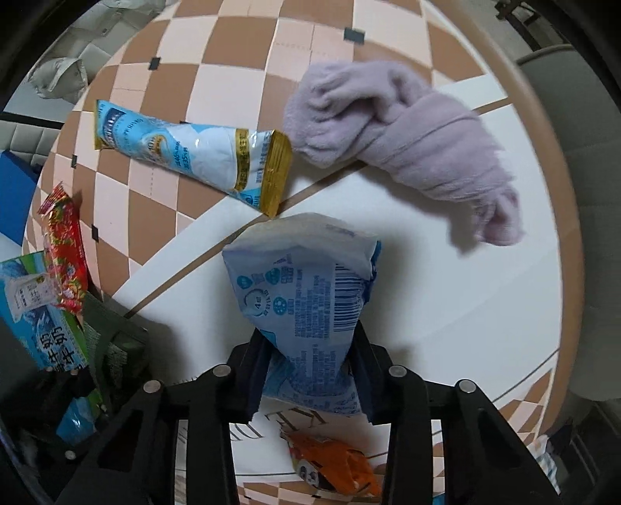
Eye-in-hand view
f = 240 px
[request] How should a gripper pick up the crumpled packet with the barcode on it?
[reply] Gently, by its sides, without squeezing hard.
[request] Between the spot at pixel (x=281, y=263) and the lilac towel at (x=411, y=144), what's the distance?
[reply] 6.5 centimeters
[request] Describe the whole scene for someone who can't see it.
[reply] A dark gripper reaches over a round table with a white and brown checkered pattern, with its jaws around a crumpled pale blue and white packet. A twisted lilac towel and a long blue and gold packet lie farther back, and an orange packet is near the bottom. More colorful packets are gathered at the left side, and grey seats are partly visible around the table.
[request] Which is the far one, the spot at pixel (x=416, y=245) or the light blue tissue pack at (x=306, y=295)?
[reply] The spot at pixel (x=416, y=245)
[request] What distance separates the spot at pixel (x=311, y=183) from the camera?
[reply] 10.6 centimeters
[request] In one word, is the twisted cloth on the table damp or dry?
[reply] Unknown
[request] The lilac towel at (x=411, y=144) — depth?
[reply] 7.6 centimeters
